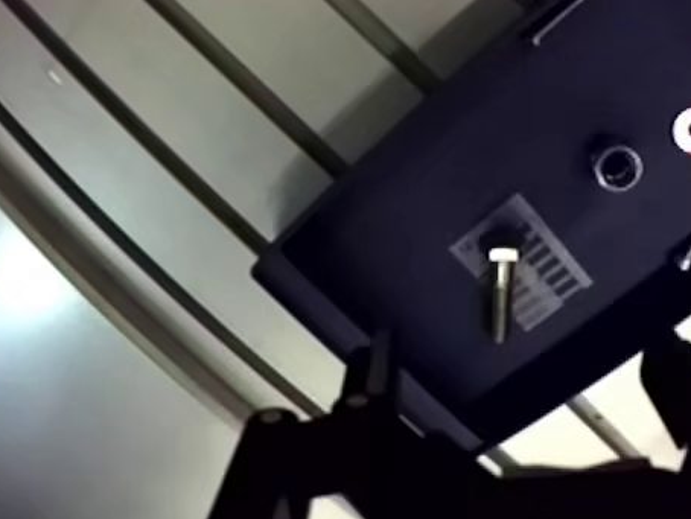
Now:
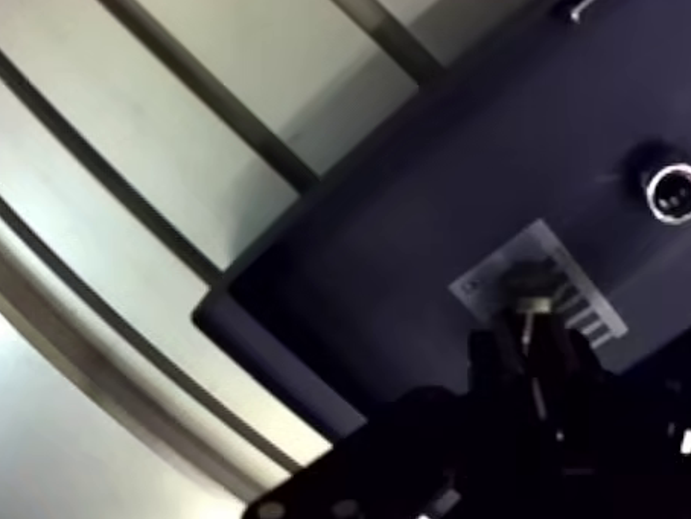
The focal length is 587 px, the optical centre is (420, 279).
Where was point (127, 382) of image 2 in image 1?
[181, 346]
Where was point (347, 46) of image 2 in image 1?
[371, 67]
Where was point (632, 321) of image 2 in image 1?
[595, 275]
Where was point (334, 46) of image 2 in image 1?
[361, 67]
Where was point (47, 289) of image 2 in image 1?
[116, 266]
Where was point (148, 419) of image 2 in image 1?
[199, 376]
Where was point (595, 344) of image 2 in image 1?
[567, 294]
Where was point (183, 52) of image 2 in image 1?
[243, 71]
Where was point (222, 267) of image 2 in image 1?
[271, 238]
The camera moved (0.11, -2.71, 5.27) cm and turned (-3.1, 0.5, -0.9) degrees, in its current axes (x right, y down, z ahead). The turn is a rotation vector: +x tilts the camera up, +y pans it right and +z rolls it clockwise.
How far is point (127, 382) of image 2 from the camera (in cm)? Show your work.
In image 1: (181, 346)
Lens distortion: too large to triangulate
Estimated depth ≈ 22.1 cm
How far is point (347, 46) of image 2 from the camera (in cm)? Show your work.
In image 1: (371, 67)
Lens distortion: too large to triangulate
Estimated depth ≈ 15.3 cm
